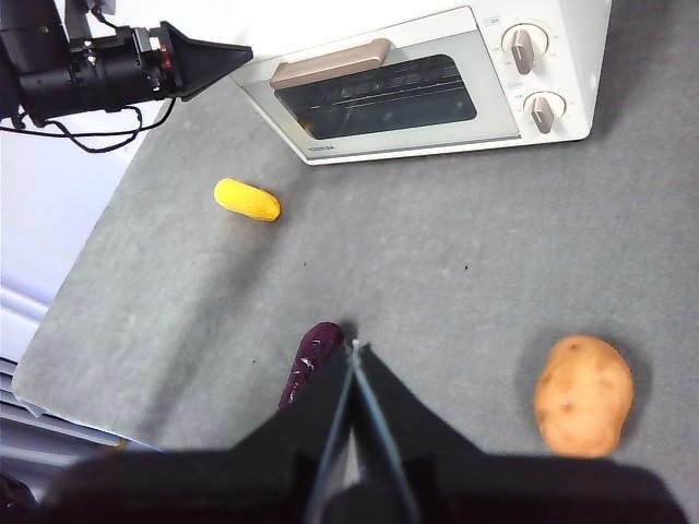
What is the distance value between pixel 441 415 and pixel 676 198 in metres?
0.28

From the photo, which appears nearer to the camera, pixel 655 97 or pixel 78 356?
pixel 655 97

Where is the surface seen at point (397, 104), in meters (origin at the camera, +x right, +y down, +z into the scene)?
(0.041, -0.166, 0.522)

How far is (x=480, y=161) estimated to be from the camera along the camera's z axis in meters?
0.57

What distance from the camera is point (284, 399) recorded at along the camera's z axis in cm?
49.3

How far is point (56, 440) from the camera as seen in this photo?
1.51 m

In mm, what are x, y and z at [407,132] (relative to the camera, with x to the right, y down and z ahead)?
(56, -146, 560)

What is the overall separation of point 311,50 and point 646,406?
42.5 centimetres

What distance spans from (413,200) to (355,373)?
49.3cm

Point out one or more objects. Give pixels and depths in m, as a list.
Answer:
- potato (583, 395): 0.349 m

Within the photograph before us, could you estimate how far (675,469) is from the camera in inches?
13.69

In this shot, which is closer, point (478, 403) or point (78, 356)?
point (478, 403)

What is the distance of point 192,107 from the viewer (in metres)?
1.00

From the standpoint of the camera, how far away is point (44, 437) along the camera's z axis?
1.49 metres

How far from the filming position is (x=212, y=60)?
19.06 inches

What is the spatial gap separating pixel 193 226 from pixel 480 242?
0.48 m

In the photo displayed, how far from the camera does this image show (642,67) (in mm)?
521

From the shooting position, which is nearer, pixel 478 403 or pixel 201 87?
pixel 478 403
